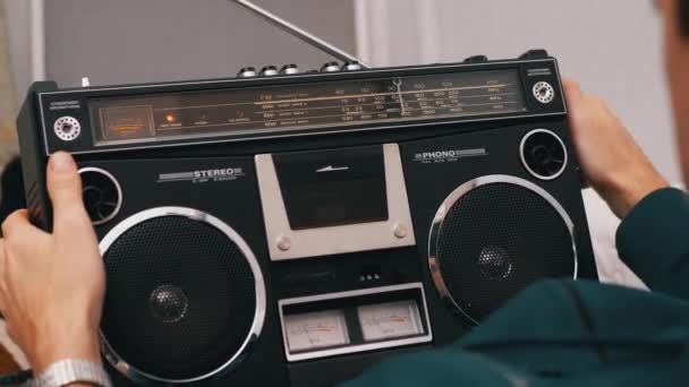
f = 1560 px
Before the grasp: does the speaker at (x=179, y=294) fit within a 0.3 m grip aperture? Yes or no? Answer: Yes
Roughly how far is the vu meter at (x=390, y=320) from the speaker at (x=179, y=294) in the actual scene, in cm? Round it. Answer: ~20 cm
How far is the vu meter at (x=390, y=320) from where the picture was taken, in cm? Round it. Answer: ~147 cm
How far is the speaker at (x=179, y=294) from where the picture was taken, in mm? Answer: ~1411 mm
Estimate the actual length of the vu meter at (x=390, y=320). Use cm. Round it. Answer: ~6 cm
